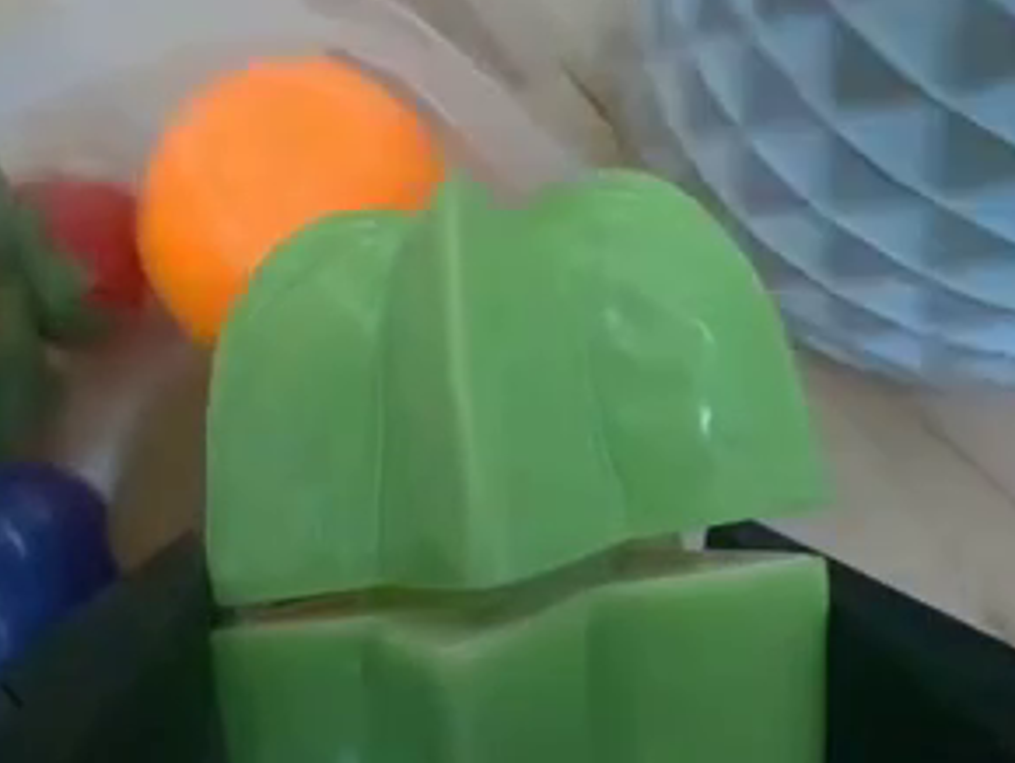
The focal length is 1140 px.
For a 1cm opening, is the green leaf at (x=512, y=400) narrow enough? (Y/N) N
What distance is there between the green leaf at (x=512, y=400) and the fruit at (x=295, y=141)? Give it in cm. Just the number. 10.2
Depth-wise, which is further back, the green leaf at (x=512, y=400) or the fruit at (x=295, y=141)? fruit
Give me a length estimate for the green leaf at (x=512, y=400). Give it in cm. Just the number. 4.6
